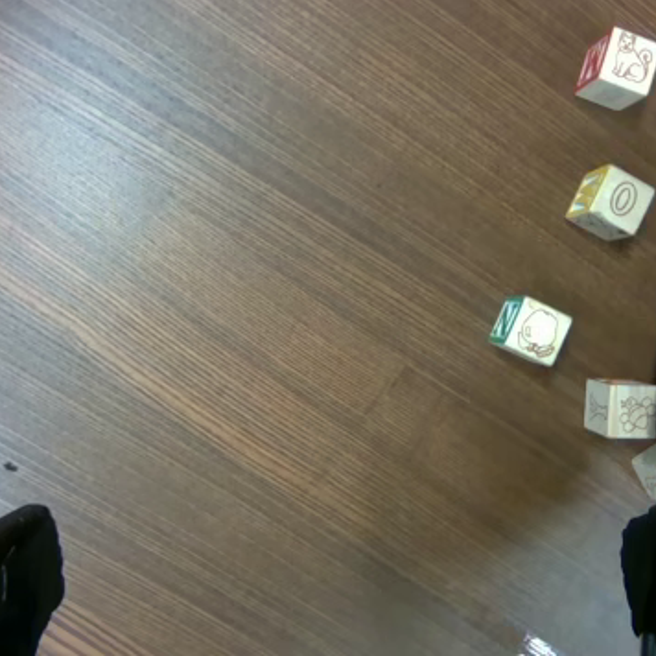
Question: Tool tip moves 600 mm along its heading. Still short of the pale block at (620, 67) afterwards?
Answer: No

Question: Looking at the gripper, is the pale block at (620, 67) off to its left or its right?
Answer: right

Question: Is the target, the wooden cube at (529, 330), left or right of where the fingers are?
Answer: right

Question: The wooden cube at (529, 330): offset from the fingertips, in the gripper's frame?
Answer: Right by 97 mm, down by 75 mm and forward by 223 mm

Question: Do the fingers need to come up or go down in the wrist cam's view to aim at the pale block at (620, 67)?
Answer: up

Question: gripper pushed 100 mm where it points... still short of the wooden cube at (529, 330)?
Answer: Yes

